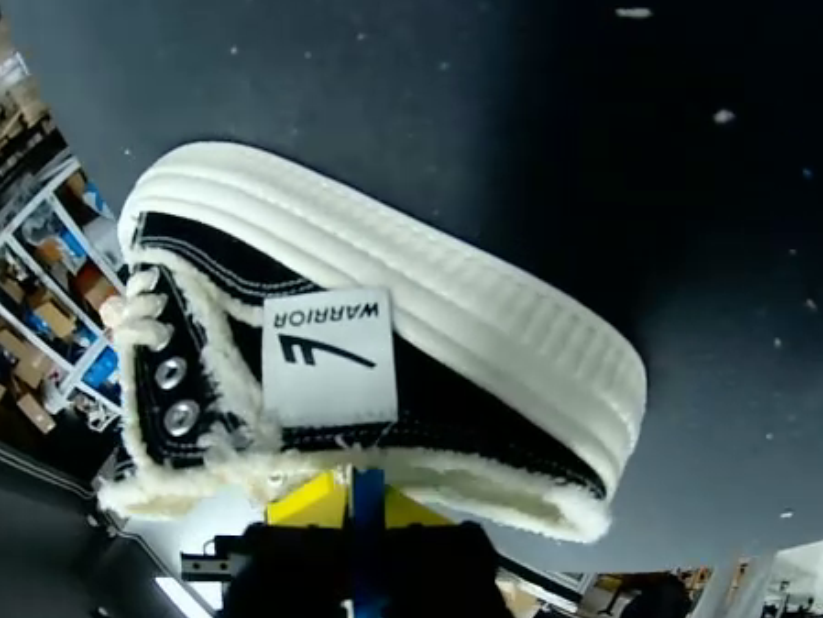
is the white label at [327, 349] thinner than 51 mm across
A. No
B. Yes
B.
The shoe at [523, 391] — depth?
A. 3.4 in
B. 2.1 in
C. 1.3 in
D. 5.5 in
A.
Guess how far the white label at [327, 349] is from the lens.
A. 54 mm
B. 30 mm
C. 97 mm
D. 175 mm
C.
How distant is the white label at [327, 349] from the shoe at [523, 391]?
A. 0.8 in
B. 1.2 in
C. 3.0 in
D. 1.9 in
D.
